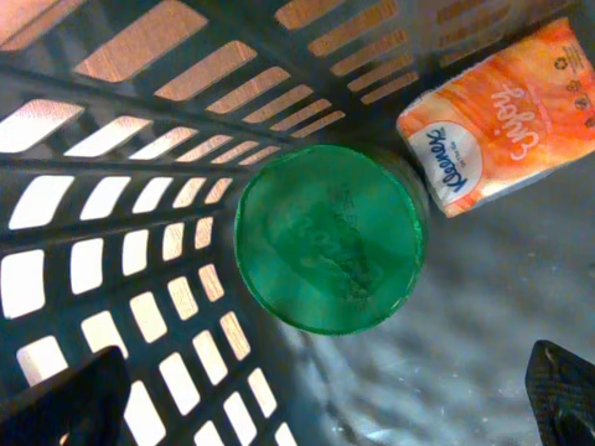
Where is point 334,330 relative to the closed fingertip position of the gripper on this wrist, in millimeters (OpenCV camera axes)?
(6, 3, 45)

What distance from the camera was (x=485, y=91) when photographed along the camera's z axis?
158 mm

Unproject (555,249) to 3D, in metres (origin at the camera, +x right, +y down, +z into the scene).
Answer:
(0.125, 0.013, 0.184)

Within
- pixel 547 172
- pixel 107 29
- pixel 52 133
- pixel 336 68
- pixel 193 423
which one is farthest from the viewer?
pixel 193 423

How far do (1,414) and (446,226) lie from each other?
18.2 centimetres

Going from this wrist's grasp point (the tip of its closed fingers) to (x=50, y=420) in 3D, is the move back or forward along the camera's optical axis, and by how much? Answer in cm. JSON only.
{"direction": "back", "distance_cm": 2.1}

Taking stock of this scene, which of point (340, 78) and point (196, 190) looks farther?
point (196, 190)

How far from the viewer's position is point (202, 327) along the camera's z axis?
0.205 metres

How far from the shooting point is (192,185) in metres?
0.187

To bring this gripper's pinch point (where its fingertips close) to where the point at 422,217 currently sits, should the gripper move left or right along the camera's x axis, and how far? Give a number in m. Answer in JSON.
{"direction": "right", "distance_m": 0.035}

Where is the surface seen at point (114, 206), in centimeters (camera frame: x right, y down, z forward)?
(-6.8, -0.6, 15.5)

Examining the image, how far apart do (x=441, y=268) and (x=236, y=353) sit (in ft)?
0.386

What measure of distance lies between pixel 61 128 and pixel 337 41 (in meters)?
0.075

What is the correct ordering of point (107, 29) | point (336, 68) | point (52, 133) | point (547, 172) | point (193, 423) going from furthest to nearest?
1. point (193, 423)
2. point (547, 172)
3. point (336, 68)
4. point (52, 133)
5. point (107, 29)

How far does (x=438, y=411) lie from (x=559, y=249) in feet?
0.363

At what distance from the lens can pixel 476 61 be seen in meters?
0.170

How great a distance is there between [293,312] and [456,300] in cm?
10.5

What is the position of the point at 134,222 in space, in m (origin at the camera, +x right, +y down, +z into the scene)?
(-0.066, 0.000, 0.170)

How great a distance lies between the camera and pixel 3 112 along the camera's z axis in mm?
85

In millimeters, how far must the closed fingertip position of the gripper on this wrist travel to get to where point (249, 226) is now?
62

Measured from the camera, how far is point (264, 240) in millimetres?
142

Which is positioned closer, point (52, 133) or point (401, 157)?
point (52, 133)

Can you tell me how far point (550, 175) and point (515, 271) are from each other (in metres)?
0.050

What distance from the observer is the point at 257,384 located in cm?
22.2

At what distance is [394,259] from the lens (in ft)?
0.419

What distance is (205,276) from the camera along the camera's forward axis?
218 mm

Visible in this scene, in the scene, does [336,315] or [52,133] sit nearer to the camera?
[52,133]
